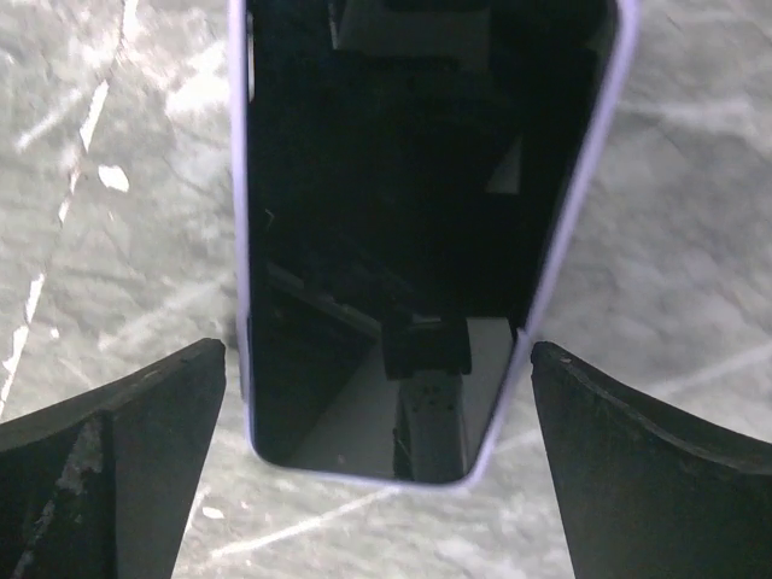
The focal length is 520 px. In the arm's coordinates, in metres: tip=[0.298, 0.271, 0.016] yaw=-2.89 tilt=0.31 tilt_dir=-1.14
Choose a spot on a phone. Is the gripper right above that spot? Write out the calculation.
Phone: at (422, 113)
Spot straight below the gripper: (375, 352)
Error right in the picture: about 0.012 m
Error up in the picture: about 0.067 m
Picture right, in the arm's axes = (cos(yaw), sin(yaw)) = (cos(-2.89), sin(-2.89)) = (-0.969, -0.249)
Picture up, in the arm's axes = (-sin(yaw), cos(yaw)) = (0.249, -0.969)
Move = error right * picture right + error up * picture up = 0.012 * (-0.969, -0.249) + 0.067 * (0.249, -0.969) = (0.005, -0.068) m
New position = tip + move = (0.298, 0.271) + (0.005, -0.068) = (0.303, 0.203) m
Length of the move = sqrt(0.005^2 + (-0.068)^2) = 0.068 m
Lined up (within 0.02 m)? 0.068 >= 0.02, so no
